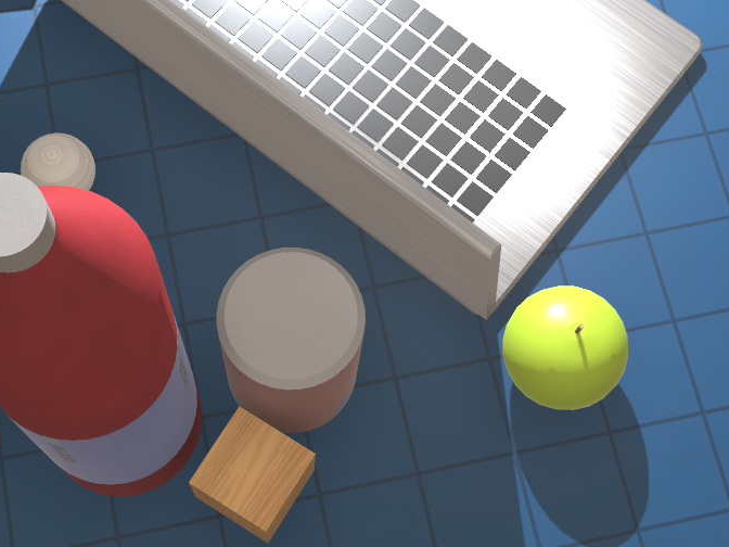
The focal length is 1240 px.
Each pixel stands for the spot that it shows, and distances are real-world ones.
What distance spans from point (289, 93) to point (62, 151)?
0.226 meters

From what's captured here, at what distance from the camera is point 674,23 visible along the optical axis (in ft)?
2.596

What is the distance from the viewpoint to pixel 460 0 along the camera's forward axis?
0.789m

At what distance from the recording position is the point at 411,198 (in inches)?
20.47

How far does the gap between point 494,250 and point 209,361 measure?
0.255m

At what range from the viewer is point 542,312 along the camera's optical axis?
2.211 feet

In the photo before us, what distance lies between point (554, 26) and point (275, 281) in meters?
0.285

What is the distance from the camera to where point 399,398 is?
714mm

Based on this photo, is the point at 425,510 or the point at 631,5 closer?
the point at 425,510

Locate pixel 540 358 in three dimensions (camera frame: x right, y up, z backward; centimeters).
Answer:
(9.5, -4.6, -66.7)

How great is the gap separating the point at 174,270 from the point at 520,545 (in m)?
0.254

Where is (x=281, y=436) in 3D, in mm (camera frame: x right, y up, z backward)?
(-44, -86, -655)

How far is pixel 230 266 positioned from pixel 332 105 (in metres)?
0.118

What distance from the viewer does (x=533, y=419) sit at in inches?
28.12

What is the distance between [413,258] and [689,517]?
8.36 inches

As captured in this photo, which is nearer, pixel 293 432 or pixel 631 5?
pixel 293 432

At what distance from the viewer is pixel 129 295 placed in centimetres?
46.7

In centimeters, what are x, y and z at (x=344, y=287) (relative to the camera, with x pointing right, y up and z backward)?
(-1.0, -0.7, -61.8)

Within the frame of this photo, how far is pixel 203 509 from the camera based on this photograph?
68.8 cm

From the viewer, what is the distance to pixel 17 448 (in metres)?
0.693
